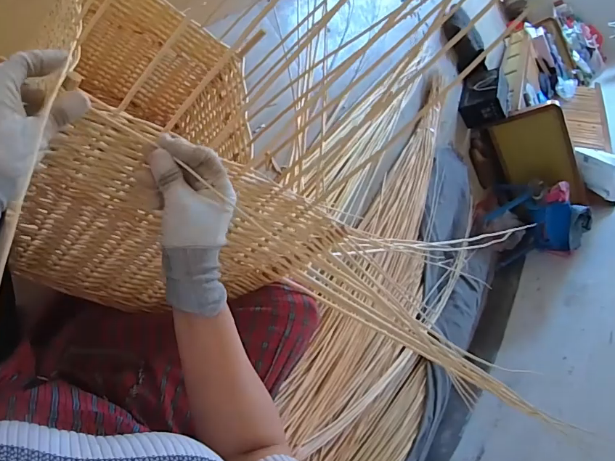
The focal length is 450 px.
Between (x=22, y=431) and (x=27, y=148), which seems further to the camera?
(x=27, y=148)

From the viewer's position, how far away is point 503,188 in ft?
7.976

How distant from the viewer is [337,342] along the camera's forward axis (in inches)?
46.55

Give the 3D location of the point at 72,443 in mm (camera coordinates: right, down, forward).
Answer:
(-147, 150, 248)

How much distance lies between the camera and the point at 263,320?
0.616m

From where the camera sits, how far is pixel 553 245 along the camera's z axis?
214.7 cm

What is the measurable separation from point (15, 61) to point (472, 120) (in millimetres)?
2344

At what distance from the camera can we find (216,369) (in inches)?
16.14

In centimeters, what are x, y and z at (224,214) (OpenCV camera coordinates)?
(-7.9, -1.5, 42.0)

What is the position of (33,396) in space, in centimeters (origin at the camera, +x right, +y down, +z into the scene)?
(-28.1, 19.0, 39.6)

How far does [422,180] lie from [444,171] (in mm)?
361

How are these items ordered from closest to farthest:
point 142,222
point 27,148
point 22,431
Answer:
point 22,431, point 27,148, point 142,222

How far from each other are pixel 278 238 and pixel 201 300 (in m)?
0.204

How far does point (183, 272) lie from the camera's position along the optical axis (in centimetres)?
40.3

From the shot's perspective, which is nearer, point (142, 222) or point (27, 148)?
point (27, 148)

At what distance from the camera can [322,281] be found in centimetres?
63.7

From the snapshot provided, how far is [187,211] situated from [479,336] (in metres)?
2.015

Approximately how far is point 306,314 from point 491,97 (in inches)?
75.95

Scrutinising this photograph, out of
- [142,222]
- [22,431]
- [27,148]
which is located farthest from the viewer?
[142,222]

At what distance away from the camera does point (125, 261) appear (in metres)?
0.556

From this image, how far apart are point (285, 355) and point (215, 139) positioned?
44.9 cm

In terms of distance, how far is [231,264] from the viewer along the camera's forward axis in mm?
617
